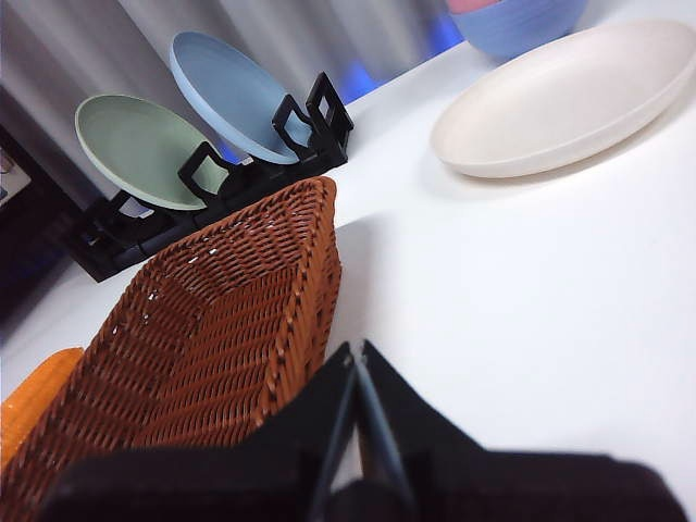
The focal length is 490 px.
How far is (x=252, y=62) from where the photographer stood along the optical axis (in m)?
0.687

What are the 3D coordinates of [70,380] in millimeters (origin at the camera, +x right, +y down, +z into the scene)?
(-195, 82, 335)

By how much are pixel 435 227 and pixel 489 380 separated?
15.9 cm

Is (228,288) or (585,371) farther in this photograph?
(228,288)

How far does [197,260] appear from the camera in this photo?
0.441 metres

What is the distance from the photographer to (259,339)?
35.9 cm

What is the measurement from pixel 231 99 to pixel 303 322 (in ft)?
1.434

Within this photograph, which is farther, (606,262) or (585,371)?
(606,262)

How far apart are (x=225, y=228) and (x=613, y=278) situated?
0.992 feet

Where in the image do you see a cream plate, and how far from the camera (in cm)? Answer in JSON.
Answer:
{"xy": [566, 96], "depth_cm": 42.7}

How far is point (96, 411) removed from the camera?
1.088 feet

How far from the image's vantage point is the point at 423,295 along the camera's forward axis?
32.5 centimetres

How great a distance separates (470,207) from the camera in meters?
0.378

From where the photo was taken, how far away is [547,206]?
12.96 inches

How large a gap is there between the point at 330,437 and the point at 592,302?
208 millimetres

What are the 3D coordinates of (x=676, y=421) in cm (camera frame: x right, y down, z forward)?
(12.3, 6.2, 18.9)

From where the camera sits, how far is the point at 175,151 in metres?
0.707

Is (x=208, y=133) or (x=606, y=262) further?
(x=208, y=133)
